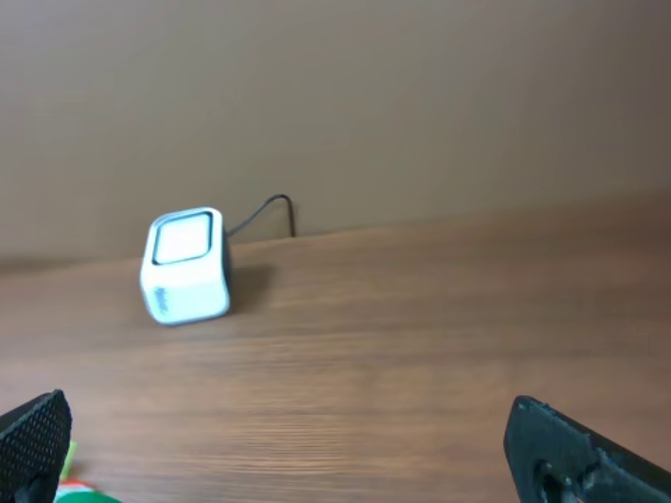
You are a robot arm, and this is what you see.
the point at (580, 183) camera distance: 595 millimetres
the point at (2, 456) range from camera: 68 millimetres
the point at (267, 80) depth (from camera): 551 millimetres
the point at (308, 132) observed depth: 580 millimetres
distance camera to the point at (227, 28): 525 millimetres
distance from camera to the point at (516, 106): 553 millimetres
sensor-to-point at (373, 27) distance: 518 millimetres
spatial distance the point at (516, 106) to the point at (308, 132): 248 millimetres
